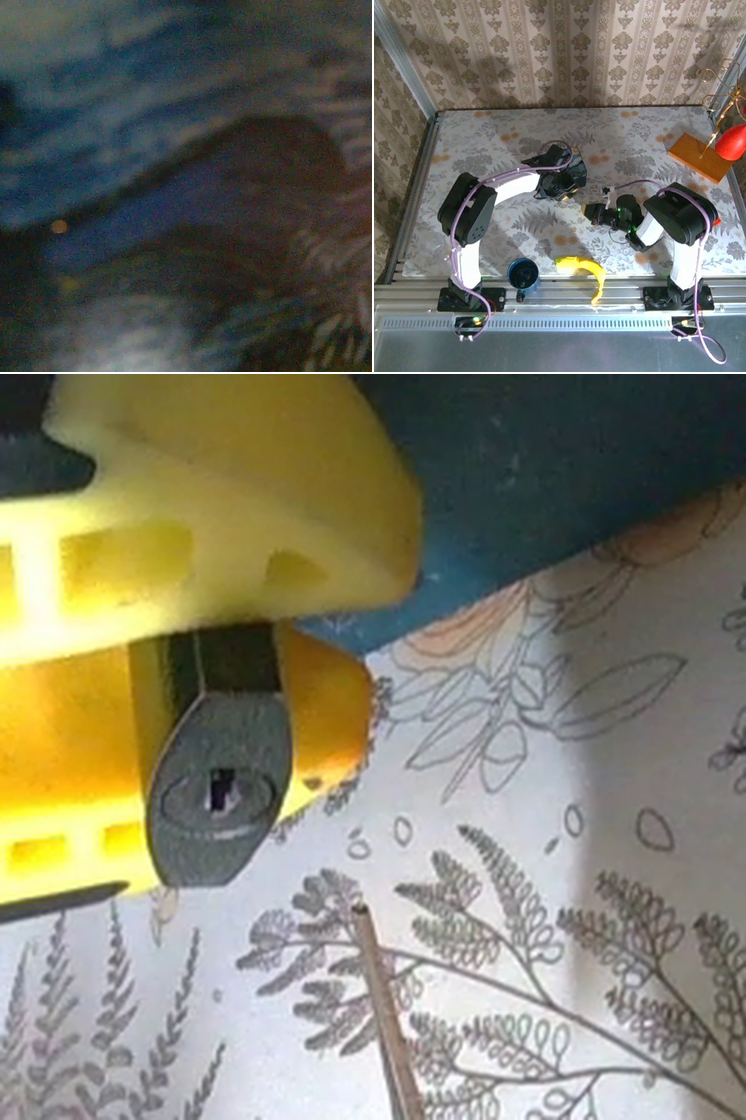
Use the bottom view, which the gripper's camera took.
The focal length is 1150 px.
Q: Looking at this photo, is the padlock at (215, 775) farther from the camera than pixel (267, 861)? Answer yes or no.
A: no
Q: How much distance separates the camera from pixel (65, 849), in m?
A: 0.130 m
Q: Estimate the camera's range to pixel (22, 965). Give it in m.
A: 0.272 m
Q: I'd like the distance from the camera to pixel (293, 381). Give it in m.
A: 0.101 m
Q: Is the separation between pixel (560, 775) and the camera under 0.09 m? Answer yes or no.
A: no
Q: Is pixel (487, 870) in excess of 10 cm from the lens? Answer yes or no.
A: yes
